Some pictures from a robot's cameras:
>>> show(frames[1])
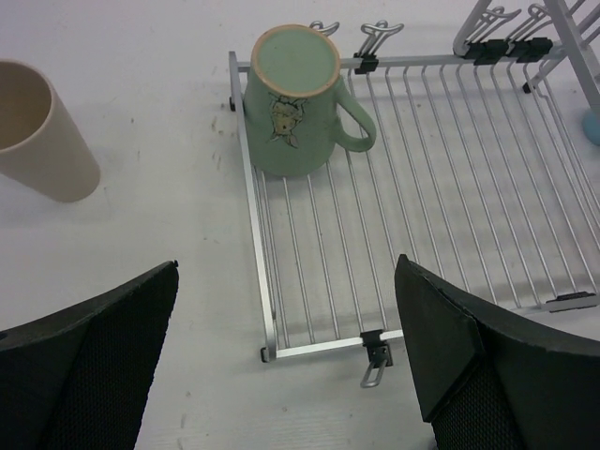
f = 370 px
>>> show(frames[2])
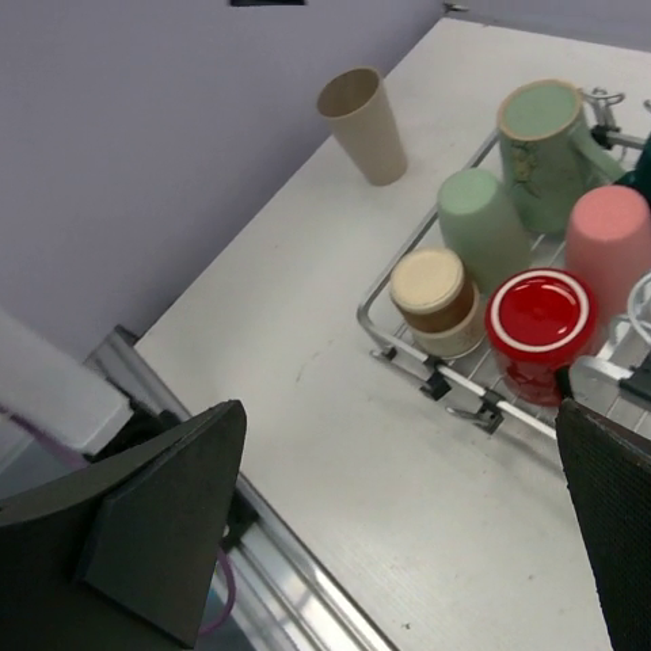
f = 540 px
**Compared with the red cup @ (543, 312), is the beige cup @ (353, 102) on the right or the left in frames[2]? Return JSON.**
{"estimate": "left"}

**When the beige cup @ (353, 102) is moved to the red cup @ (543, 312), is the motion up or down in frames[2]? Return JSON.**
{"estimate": "down"}

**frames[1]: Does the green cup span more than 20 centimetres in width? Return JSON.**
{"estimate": false}

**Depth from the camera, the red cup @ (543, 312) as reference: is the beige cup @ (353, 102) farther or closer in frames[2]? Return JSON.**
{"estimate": "farther"}

